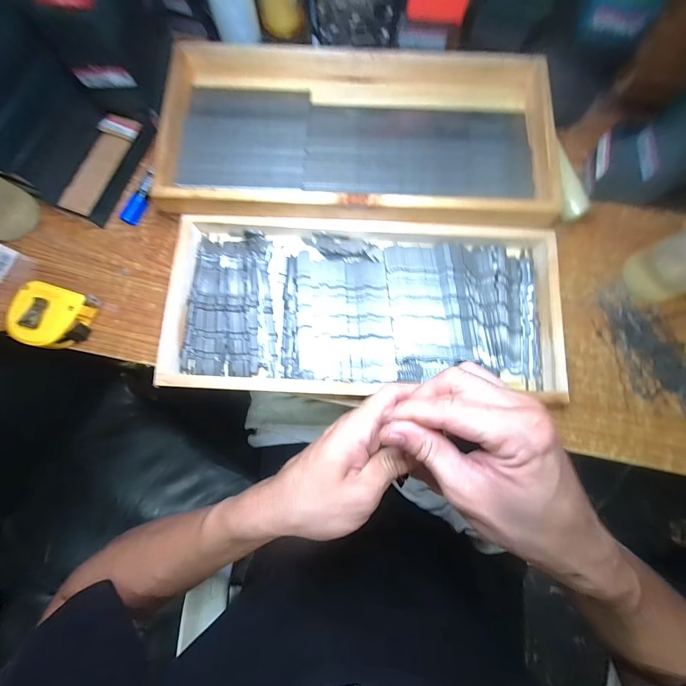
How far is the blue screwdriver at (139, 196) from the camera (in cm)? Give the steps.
Opposite edges: (152, 168), (121, 220)
Physical size across the view: about 7.4 cm
Apparent size = sqrt((152 - 121)^2 + (220 - 168)^2) = 61 px
Focal length: about 300 px
Distance = focal length * physical size / apparent size = 300 * 7.4 / 61 = 36.4 cm
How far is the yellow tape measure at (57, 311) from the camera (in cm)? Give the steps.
Opposite edges: (9, 305), (90, 332)
Physical size across the view: about 9.3 cm
Apparent size = sqrt((90 - 9)^2 + (332 - 305)^2) = 85 px
Distance = focal length * physical size / apparent size = 300 * 9.3 / 85 = 32.8 cm
